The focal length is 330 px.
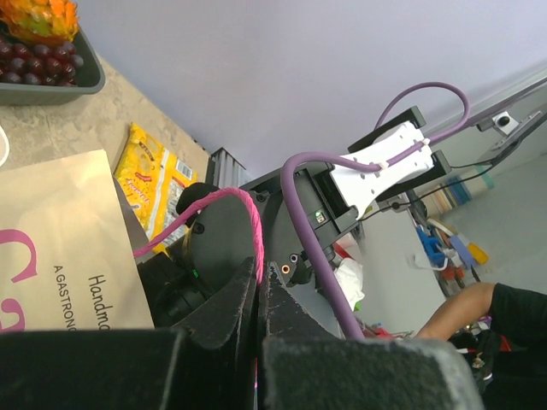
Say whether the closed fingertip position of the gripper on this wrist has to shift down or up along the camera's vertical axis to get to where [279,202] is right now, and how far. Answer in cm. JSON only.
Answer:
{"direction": "up", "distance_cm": 2.7}

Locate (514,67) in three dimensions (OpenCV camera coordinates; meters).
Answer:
(0.549, -0.328, 0.766)

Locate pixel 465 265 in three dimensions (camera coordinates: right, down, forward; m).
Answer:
(1.463, 0.452, 2.593)

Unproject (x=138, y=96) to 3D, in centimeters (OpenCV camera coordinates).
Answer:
(-29.7, -23.5, 69.7)

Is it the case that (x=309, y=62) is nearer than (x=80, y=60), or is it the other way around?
(x=80, y=60)

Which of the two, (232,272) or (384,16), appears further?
(384,16)

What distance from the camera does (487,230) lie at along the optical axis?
274.1cm

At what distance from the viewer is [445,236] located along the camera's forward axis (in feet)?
9.137

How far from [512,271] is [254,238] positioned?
297.3 cm

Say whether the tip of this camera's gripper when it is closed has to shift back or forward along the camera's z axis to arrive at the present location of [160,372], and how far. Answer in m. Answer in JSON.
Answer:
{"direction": "back", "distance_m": 0.117}

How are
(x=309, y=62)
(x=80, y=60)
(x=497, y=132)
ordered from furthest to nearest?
(x=497, y=132), (x=309, y=62), (x=80, y=60)

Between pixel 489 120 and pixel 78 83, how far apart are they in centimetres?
90.8

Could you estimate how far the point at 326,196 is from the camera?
0.267m

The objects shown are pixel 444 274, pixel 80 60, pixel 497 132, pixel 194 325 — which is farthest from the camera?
pixel 444 274

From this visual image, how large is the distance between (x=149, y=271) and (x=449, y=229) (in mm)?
3019

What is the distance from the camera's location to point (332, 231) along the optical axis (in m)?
0.258

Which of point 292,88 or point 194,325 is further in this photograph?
point 292,88

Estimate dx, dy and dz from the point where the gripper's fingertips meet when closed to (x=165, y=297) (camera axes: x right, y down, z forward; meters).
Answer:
(-0.063, 0.032, 0.061)

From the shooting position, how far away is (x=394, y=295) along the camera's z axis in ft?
8.414

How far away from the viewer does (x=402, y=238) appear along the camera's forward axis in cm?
282.3

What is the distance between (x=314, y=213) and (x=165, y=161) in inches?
18.37

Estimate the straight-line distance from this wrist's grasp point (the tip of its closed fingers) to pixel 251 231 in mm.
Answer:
23

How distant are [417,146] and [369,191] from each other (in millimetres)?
109

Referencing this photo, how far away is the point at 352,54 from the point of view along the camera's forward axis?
0.722 metres

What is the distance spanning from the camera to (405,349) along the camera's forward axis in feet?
0.106

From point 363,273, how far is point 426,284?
1.658 feet

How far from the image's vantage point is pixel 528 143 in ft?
8.912
